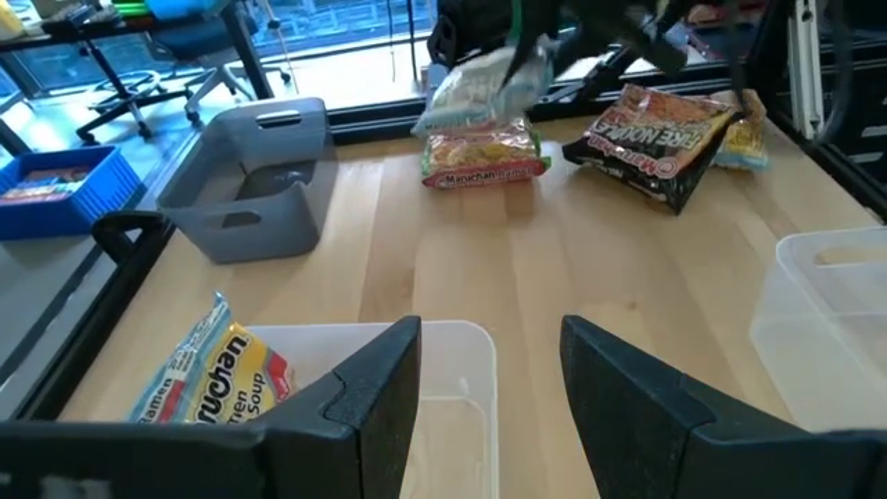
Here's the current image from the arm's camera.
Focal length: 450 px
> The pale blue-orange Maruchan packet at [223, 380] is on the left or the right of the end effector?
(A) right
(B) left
(B) left
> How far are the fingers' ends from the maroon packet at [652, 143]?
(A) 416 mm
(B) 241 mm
(A) 416 mm
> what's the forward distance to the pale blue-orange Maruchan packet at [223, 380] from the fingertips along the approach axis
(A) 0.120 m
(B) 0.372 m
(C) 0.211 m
(A) 0.120 m
